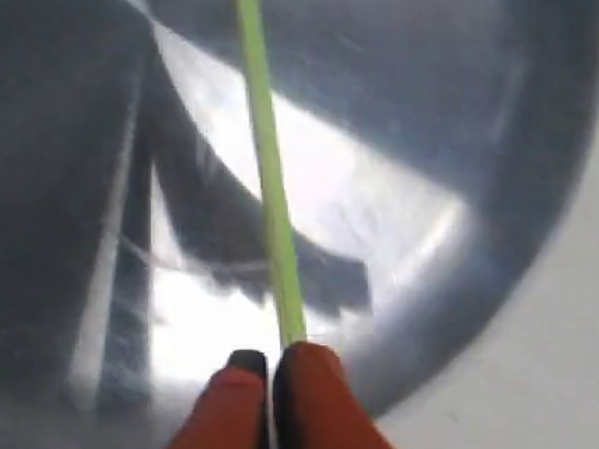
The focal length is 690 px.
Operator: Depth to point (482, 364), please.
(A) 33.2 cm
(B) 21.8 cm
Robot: B
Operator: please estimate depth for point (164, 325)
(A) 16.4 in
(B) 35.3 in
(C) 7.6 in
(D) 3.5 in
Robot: C
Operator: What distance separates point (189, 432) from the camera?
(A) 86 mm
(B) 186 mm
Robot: A
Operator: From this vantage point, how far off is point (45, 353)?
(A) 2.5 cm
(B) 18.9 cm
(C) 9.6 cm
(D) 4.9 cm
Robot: B
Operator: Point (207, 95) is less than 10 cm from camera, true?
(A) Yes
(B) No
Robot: B
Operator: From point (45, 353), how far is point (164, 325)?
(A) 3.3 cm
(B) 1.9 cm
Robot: A
